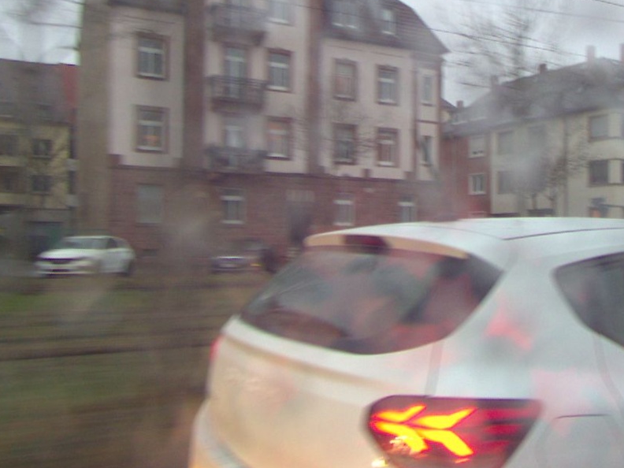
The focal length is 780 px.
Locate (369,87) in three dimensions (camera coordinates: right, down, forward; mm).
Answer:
(3332, -7979, 43426)

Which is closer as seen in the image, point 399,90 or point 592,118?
point 399,90

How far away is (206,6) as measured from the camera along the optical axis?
5.21 m

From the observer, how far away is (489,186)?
63866 millimetres

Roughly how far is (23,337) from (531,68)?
1617 centimetres

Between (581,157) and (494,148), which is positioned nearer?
(581,157)

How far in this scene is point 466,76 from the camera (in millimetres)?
22490

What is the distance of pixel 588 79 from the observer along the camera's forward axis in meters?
21.4

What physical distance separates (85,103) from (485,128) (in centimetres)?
3508

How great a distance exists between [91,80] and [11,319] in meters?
31.3

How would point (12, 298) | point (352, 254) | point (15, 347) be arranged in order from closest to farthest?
point (352, 254) < point (15, 347) < point (12, 298)

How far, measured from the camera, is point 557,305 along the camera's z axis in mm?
2260

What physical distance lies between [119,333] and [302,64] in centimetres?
3314

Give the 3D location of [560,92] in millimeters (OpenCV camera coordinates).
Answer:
(7333, -4001, 22349)

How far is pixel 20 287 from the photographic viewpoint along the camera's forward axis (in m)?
15.4

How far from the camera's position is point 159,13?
533 cm

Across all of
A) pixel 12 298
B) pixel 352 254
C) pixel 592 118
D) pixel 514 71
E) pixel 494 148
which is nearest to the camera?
pixel 352 254

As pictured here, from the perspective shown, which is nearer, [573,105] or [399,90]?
[399,90]

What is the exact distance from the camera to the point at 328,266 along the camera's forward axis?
74.8 inches

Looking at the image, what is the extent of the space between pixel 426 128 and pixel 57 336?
37.7 metres

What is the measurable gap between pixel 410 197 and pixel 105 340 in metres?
37.1

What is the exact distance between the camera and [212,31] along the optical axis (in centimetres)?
538

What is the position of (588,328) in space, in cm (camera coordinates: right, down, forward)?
(91, 29, 249)
